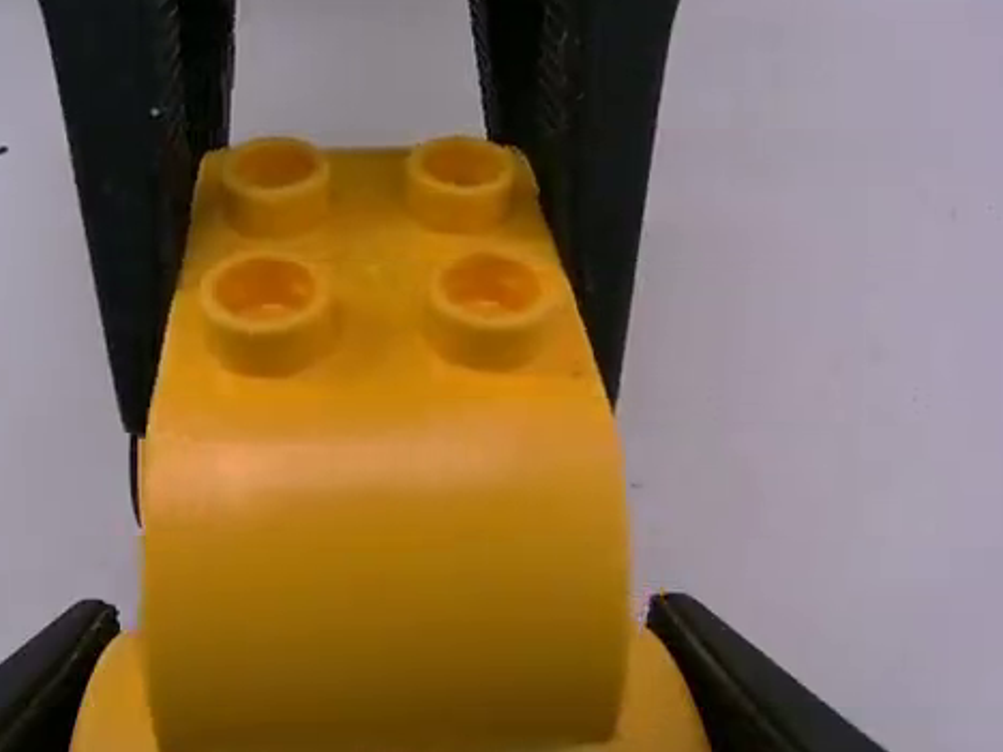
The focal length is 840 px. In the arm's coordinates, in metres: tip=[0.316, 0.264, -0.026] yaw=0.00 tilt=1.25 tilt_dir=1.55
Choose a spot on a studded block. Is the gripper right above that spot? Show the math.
Studded block: at (386, 575)
Where the gripper would land: (394, 648)
Error right in the picture: about -0.003 m
Error up in the picture: about -0.011 m (as if seen from straight overhead; perspective puts the point's pixel above the landing spot)
Picture right, in the arm's axes = (cos(yaw), sin(yaw)) = (cos(0.00), sin(0.00)) = (1.000, 0.000)
Picture up, in the arm's axes = (-sin(yaw), cos(yaw)) = (0.000, 1.000)
Move = error right * picture right + error up * picture up = -0.003 * (1.000, 0.000) + (-0.011) * (0.000, 1.000) = (-0.003, -0.011) m
Goal = tip + move = (0.316, 0.264) + (-0.003, -0.011) = (0.313, 0.253) m
Distance to move = sqrt((-0.003)^2 + (-0.011)^2) = 0.011 m
Lined up (within 0.02 m)? 0.011 < 0.02, so yes
